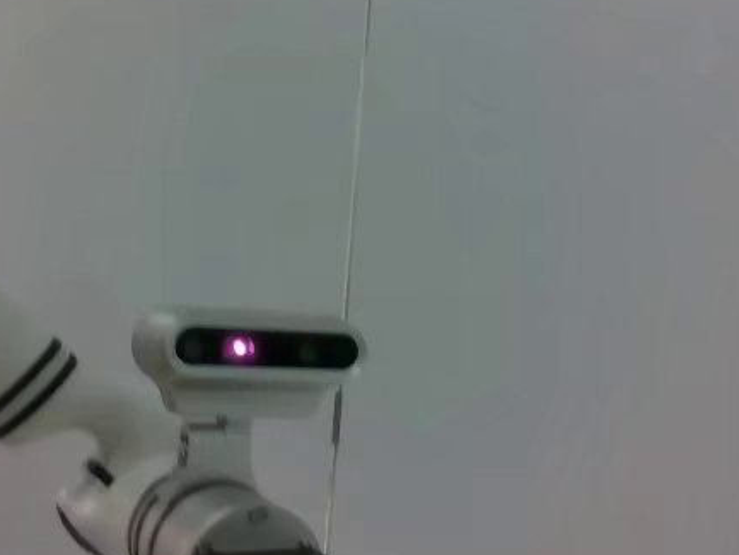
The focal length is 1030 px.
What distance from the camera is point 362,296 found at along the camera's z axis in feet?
2.741

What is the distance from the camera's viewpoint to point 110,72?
791 mm

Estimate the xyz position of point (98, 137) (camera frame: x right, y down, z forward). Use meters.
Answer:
(-0.210, -0.108, 0.790)

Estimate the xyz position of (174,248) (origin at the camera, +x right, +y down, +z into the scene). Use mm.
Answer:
(-153, -23, 804)

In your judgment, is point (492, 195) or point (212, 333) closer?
point (212, 333)

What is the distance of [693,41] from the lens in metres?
0.885

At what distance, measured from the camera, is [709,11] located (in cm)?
88.7

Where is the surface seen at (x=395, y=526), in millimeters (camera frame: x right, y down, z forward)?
(20, 202, 846)

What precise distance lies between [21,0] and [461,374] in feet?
1.492

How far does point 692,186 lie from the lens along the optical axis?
0.887 m

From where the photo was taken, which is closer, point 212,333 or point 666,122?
point 212,333

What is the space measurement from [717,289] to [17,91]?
594mm

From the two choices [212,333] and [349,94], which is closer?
[212,333]

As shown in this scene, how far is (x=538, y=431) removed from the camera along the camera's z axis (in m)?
0.869

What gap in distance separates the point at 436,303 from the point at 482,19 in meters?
0.236

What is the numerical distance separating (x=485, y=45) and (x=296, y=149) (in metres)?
0.180

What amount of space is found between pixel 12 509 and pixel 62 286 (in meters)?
0.174

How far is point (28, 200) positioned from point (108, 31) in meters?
0.145

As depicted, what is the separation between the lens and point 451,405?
85.3 cm

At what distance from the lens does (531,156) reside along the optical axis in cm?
86.0

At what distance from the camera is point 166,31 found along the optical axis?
0.799 meters
